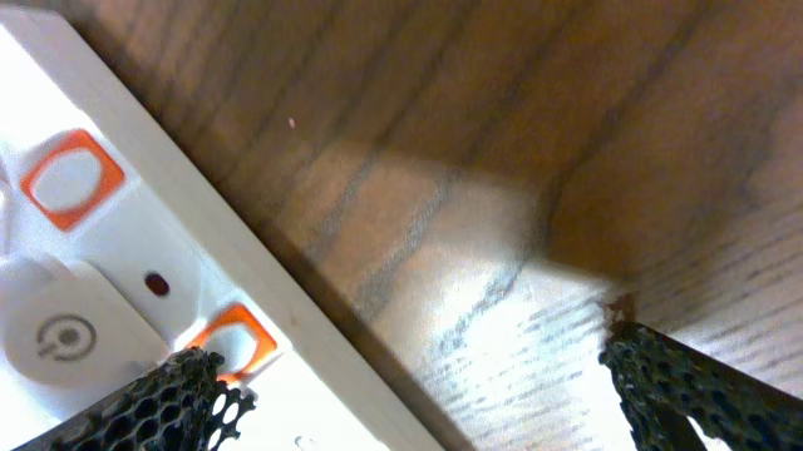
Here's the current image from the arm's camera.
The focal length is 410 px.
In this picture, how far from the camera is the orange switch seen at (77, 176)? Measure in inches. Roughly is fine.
4 inches.
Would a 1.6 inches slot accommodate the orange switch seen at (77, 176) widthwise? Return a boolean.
True
